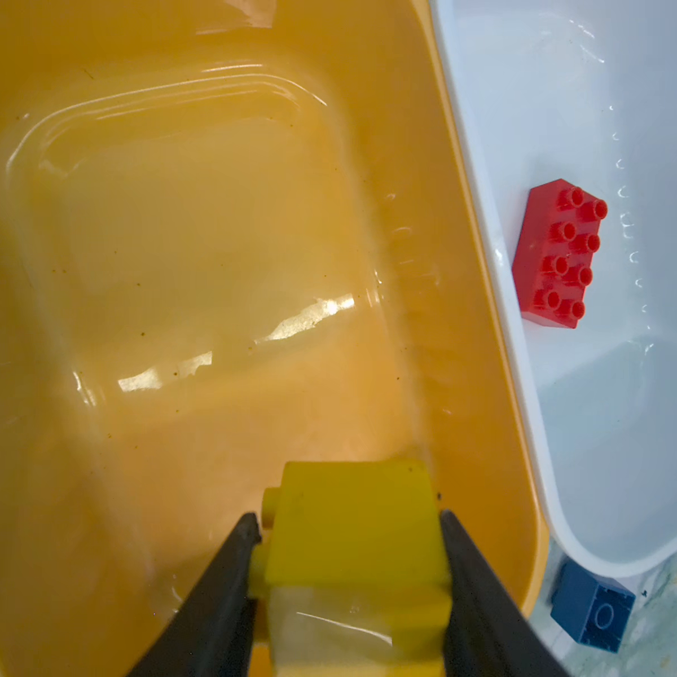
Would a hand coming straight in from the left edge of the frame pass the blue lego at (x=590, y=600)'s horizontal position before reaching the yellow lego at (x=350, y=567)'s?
no

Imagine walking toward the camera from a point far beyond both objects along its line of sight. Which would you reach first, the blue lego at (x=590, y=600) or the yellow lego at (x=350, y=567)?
the blue lego

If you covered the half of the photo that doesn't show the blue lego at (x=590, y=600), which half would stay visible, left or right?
right

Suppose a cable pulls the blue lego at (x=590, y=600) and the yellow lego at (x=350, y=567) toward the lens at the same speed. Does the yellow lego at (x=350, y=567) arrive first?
yes

